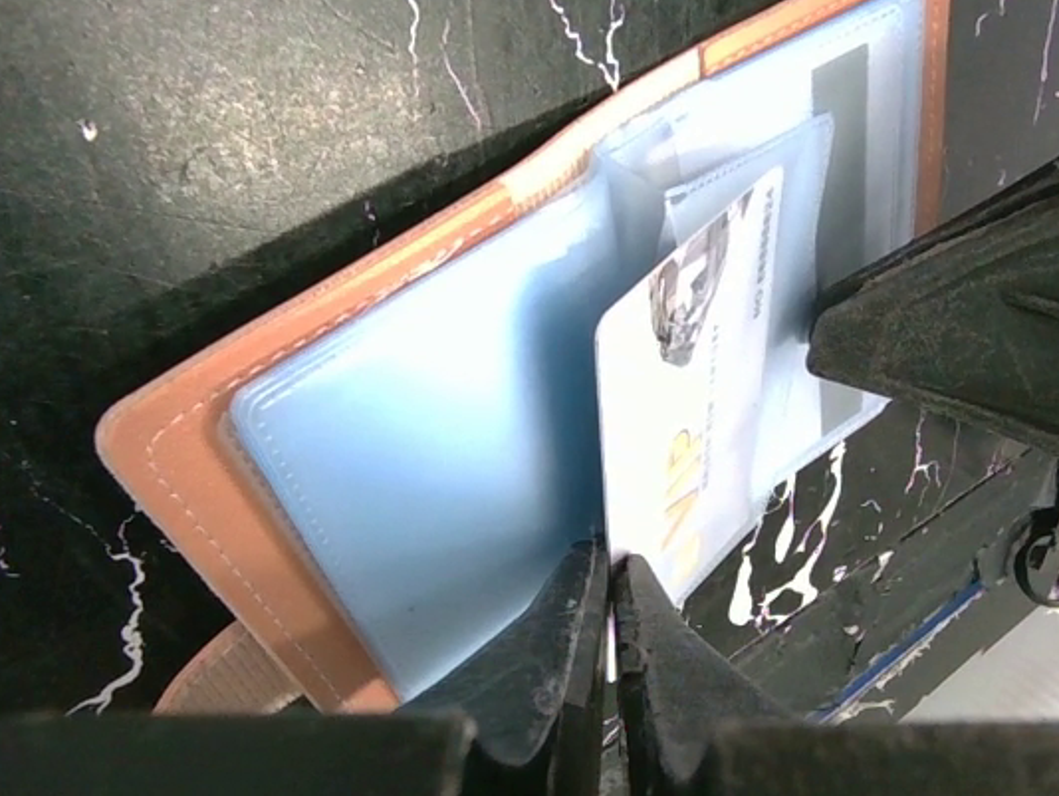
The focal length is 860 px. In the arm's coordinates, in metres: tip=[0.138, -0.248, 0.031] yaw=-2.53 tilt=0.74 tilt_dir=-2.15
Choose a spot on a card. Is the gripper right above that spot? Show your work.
Card: at (687, 330)
Where the gripper would land: (575, 535)
Offset right in the picture ~ 0.019 m
Offset up in the picture ~ 0.036 m
Picture right, in the arm's axes = (cos(yaw), sin(yaw)) = (cos(-2.53), sin(-2.53)) = (-0.819, -0.574)
Picture up, in the arm's axes = (-sin(yaw), cos(yaw)) = (0.574, -0.819)
Move = offset right * picture right + offset up * picture up = 0.019 * (-0.819, -0.574) + 0.036 * (0.574, -0.819) = (0.005, -0.040) m
Target = tip + move = (0.138, -0.248) + (0.005, -0.040) = (0.143, -0.288) m
Length of the move = sqrt(0.005**2 + (-0.040)**2) = 0.040 m
Lined up (within 0.02 m)? 0.040 >= 0.02, so no
